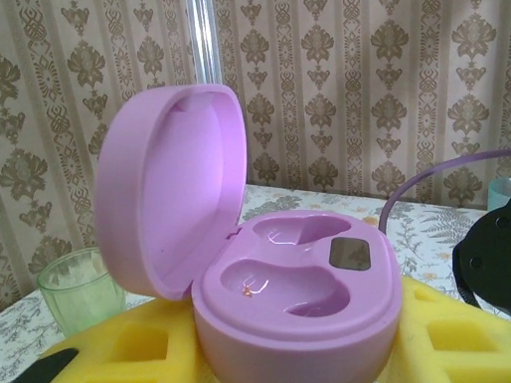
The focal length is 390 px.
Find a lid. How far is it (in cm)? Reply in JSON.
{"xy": [172, 164], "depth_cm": 9.4}
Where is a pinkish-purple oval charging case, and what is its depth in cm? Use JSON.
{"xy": [295, 289], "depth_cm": 8.3}
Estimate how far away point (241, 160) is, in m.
0.12
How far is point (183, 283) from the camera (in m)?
0.08
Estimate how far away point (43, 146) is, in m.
0.56
